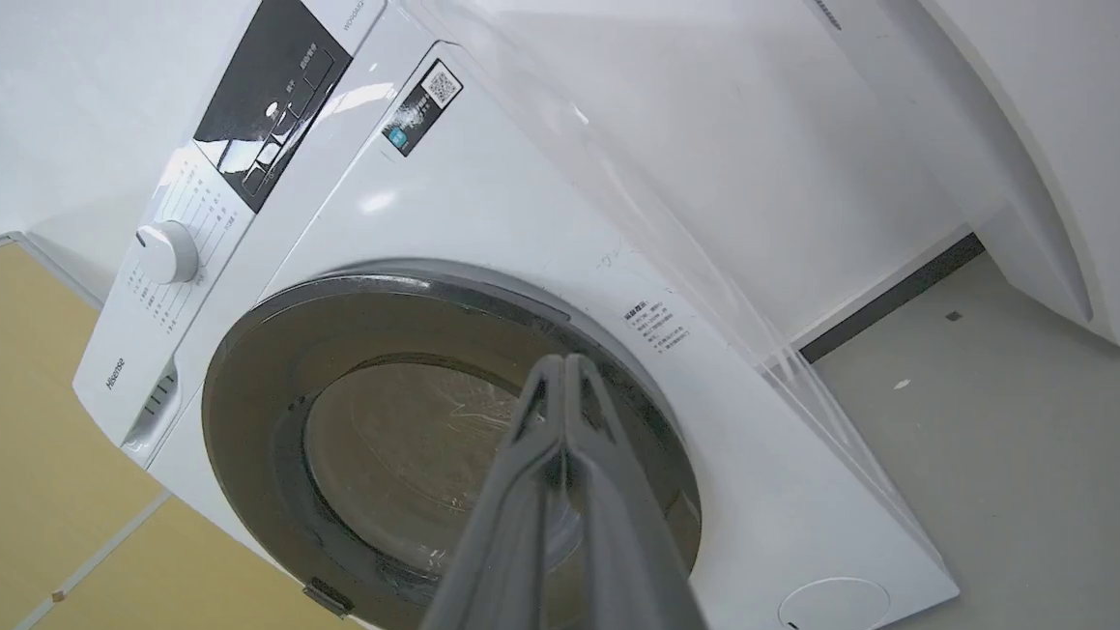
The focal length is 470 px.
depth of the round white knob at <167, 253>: 16.9 inches
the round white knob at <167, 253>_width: 2.2 inches
